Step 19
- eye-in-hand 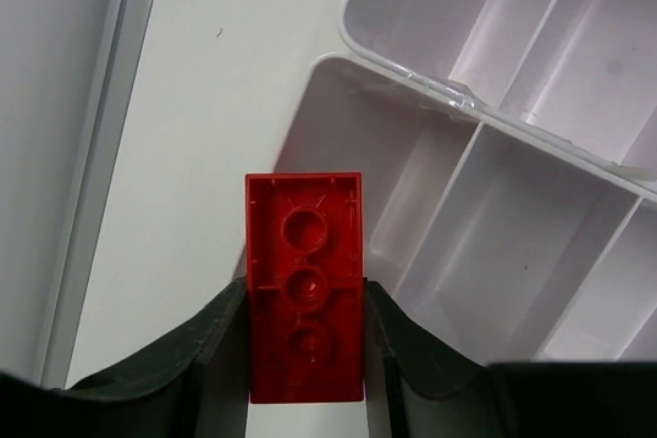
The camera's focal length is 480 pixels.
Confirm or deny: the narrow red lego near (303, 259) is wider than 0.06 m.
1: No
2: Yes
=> 1
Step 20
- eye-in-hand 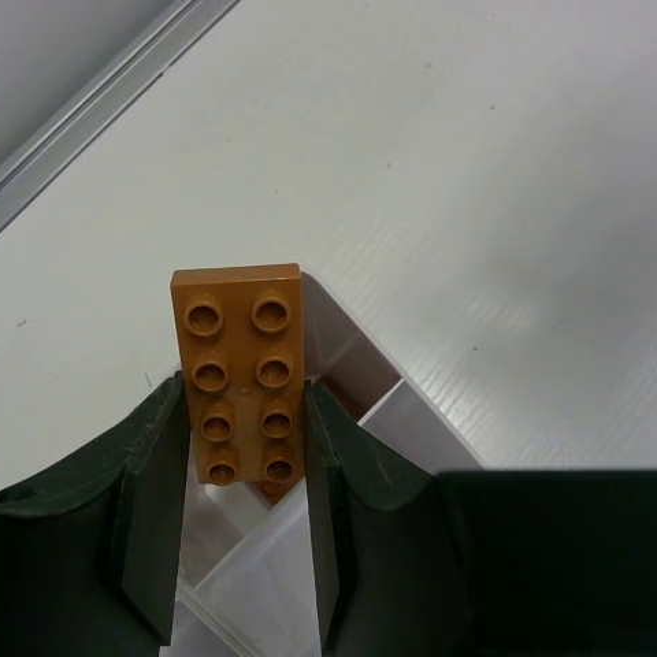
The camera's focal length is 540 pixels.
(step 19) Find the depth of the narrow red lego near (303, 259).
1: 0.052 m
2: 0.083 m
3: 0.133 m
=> 3
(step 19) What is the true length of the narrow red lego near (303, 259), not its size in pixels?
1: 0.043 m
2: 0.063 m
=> 2
